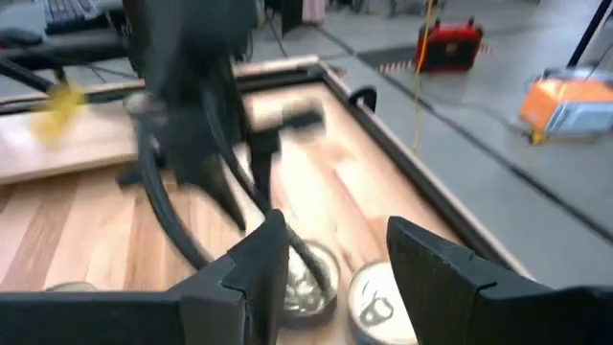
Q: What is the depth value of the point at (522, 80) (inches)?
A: Its depth is about 109.8 in.
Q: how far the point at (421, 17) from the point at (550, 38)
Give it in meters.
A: About 1.586 m, straight-line.
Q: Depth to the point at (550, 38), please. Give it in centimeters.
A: It's 361.7 cm away.
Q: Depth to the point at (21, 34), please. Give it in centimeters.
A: Roughly 76.6 cm from the viewpoint.
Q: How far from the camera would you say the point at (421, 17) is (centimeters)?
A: I'd say 437.7 cm.
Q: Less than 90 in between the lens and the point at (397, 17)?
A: No
